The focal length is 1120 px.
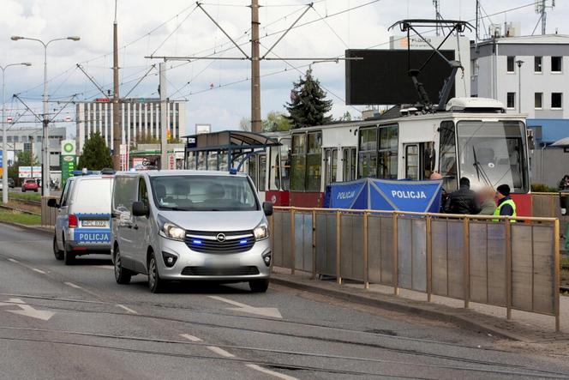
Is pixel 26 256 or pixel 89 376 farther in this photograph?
pixel 26 256

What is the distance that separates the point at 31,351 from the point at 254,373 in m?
2.59

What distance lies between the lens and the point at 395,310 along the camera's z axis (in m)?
14.8

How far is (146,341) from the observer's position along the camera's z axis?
37.6 feet

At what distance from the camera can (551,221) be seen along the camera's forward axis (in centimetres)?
1204

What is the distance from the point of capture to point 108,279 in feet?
68.2

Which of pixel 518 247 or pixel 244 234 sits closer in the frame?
pixel 518 247

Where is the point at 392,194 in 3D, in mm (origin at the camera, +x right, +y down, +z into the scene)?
(1781, 70, 18344)

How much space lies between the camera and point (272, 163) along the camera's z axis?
111 ft

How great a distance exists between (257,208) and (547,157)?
47.1 m

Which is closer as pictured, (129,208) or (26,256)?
(129,208)

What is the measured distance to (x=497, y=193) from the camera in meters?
24.0

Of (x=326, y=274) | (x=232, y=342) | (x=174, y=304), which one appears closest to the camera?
(x=232, y=342)

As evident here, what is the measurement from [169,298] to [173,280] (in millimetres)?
308

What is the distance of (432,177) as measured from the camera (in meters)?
20.0

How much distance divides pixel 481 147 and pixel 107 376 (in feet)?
54.0

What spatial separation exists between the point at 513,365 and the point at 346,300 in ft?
20.7

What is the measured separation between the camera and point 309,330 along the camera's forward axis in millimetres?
12625

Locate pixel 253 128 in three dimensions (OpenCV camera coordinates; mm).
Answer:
(-898, -1772, 32062)

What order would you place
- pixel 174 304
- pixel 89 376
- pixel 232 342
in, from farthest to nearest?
pixel 174 304 → pixel 232 342 → pixel 89 376

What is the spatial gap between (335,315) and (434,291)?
1483mm

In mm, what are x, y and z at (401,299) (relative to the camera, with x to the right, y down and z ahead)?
(1613, 1513, 15398)

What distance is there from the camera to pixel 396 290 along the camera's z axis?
16.1 m
